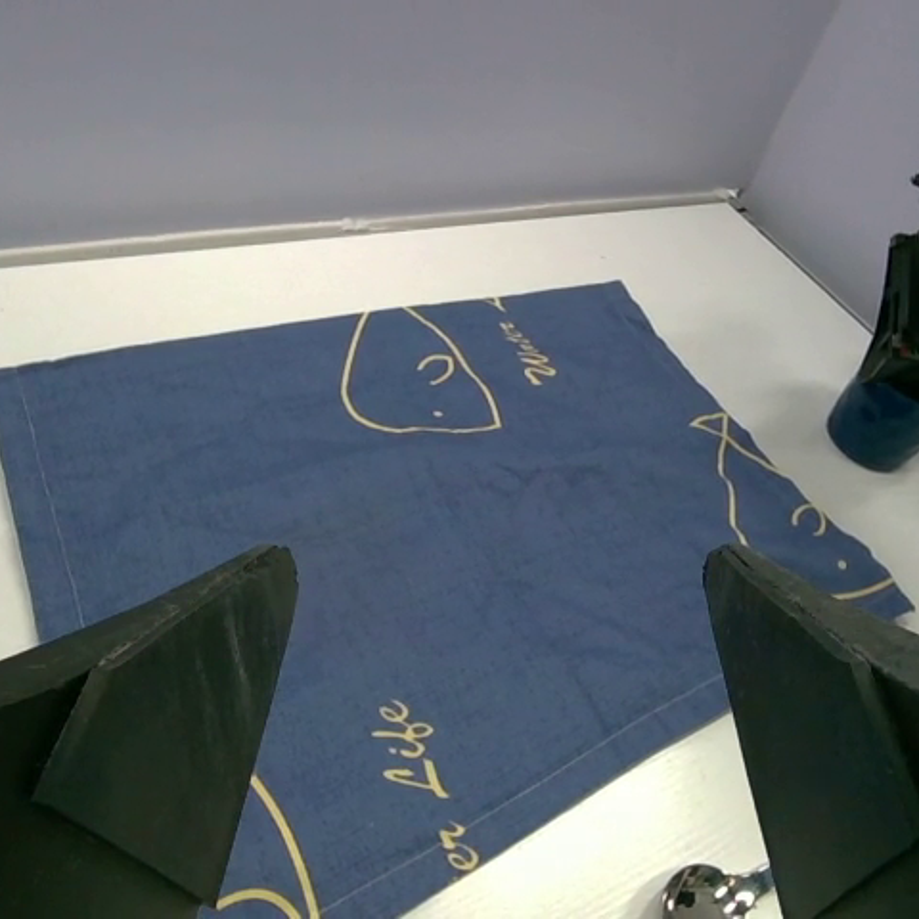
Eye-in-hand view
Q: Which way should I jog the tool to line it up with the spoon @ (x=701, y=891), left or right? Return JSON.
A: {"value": "right"}
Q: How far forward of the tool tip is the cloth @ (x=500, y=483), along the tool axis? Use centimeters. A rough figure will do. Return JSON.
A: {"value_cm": 25}
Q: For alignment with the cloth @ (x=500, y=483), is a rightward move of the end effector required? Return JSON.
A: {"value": false}
